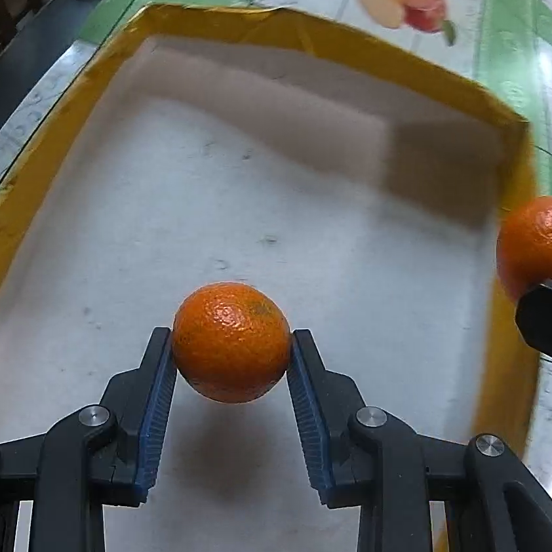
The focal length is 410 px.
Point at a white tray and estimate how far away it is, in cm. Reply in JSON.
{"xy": [301, 35], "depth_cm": 15.1}
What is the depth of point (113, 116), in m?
0.171
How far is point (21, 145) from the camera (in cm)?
16.0
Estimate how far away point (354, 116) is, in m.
0.179
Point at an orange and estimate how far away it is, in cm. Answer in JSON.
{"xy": [232, 341], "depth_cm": 10.1}
